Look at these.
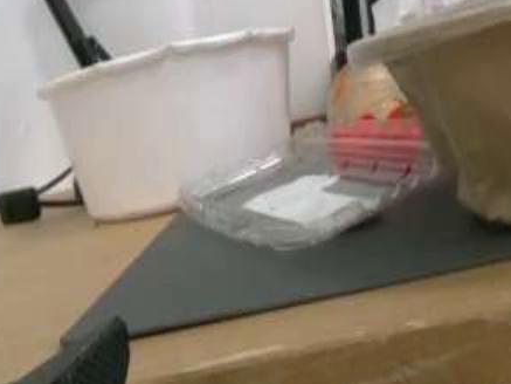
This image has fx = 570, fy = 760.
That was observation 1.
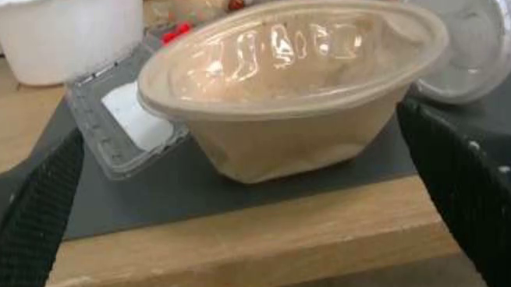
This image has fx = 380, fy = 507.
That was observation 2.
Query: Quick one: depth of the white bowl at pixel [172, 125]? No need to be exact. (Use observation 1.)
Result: about 438 mm
